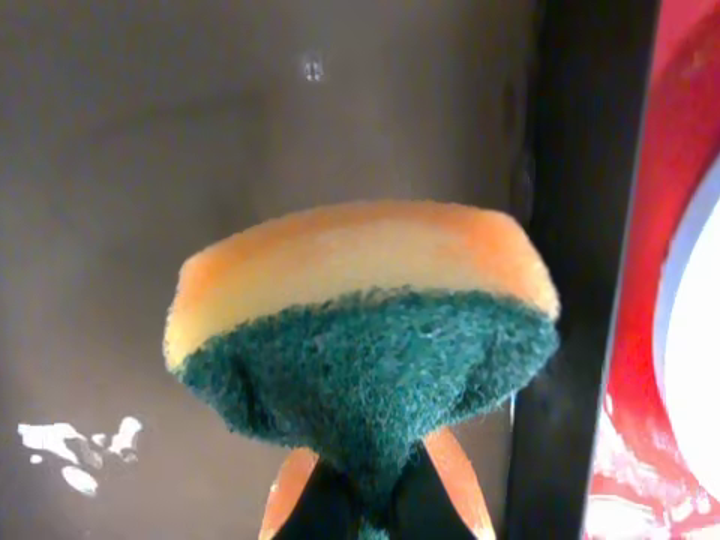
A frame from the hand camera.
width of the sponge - 5.0 cm
